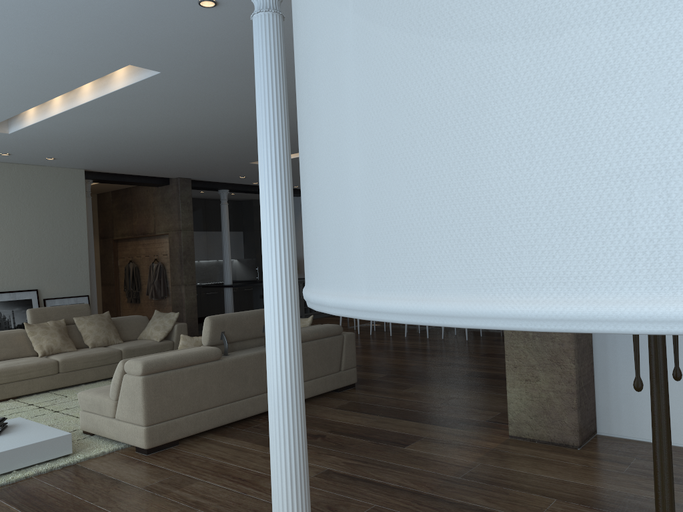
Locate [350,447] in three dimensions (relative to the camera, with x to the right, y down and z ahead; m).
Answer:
(0.07, 1.41, 4.34)

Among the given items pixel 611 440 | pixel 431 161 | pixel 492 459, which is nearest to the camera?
pixel 431 161

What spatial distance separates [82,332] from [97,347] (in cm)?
28

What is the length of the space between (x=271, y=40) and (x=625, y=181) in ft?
9.19

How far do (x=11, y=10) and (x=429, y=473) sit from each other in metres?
3.85

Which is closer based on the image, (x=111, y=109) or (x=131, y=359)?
(x=131, y=359)

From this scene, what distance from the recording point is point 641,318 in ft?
0.93

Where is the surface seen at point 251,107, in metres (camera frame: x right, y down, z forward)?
(-0.93, -1.54, 6.12)

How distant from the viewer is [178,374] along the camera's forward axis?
15.1 feet

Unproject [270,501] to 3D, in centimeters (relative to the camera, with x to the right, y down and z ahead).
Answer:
(-41, 143, 344)

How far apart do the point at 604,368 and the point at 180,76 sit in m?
4.10

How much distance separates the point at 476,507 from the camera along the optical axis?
3234mm

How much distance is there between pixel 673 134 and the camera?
0.91 feet

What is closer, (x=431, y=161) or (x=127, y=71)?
(x=431, y=161)

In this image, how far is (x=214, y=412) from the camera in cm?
485

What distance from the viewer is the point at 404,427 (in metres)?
4.79

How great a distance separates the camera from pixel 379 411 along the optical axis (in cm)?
530

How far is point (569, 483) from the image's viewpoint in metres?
3.49

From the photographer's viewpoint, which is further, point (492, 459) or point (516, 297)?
point (492, 459)

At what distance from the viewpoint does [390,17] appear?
1.23ft

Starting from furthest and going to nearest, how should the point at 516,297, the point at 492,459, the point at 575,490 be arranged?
1. the point at 492,459
2. the point at 575,490
3. the point at 516,297

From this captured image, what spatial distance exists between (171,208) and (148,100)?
5.47 metres

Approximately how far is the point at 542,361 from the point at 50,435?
3639 millimetres
